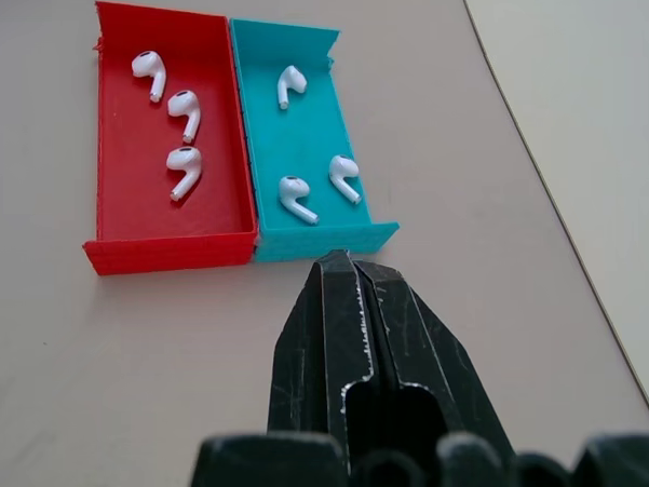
**Question:** The point at (470, 70) vs the point at (219, 80): is the first one farther from the camera? Reply YES or NO.
**Answer:** YES

**Question:** How far from the camera would you say the point at (297, 115) is (inches)? Round it.
**Answer:** It's about 11 inches away.

**Question:** is the point at (221, 76) further away than 7 inches from cam
Reply YES or NO.
**Answer:** YES

**Question:** Please determine how far apart the point at (470, 70) and the point at (297, 115) are. Use inches. Round it.
**Answer:** About 6 inches apart.

**Question:** Let me know the depth of the point at (229, 27). Use inches. Round it.
**Answer:** Roughly 10 inches from the viewpoint.

**Question:** Quick sanity check: the point at (25, 262) more than 10 inches out from the camera? Reply YES or NO.
**Answer:** NO

